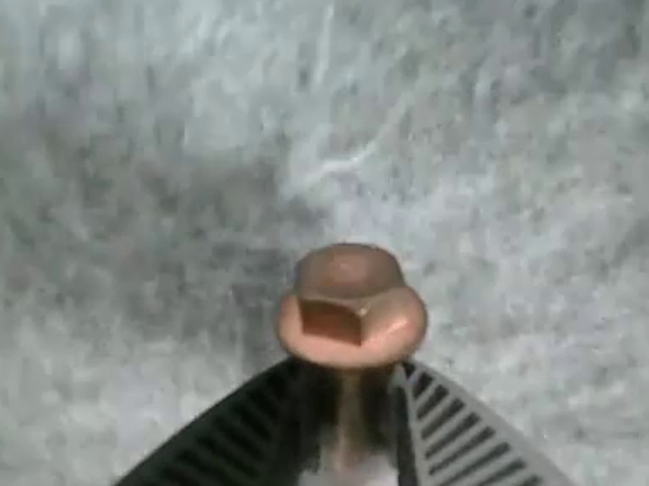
Comparing the bolt at pixel [353, 312] with point [61, 458], the object at greater depth is point [61, 458].
The z-distance from the camera to point [87, 251] is 0.123 metres.
The nearer to the camera, of point [148, 312] and point [329, 339], is point [329, 339].
From the viewpoint of this photo, point [421, 49] is 0.106 metres away.
Along the camera's viewing axis, point [158, 158] is 0.116 metres out.
